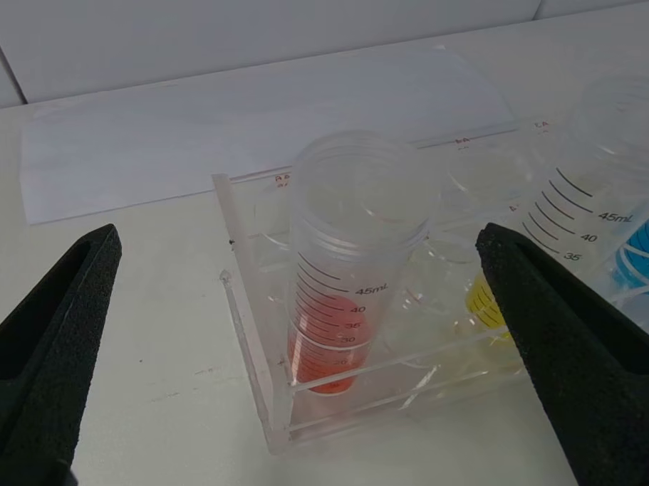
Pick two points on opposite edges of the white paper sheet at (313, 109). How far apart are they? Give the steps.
Physical size ≈ 31.0 cm
Edges: (20, 167), (481, 77)
Apparent size = √((481 − 20)² + (167 − 77)²) = 470 px
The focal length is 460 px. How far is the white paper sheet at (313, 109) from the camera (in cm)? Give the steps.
Depth = focal length × physical size / apparent size = 460 × 31.0 / 470 = 30.3 cm
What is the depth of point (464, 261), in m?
0.232
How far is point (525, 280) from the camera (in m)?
0.100
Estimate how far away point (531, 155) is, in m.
0.280
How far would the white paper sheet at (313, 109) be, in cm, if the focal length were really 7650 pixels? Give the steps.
Depth = focal length × physical size / apparent size = 7650 × 31.0 / 470 = 504.6 cm
